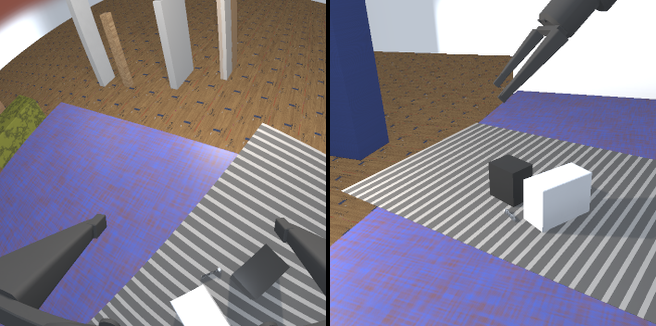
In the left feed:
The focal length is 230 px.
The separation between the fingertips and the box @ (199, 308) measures twelve centimetres.
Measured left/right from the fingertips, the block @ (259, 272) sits seven centimetres right.
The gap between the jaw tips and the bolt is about sixteen centimetres.
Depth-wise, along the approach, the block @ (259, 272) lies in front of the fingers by seven centimetres.
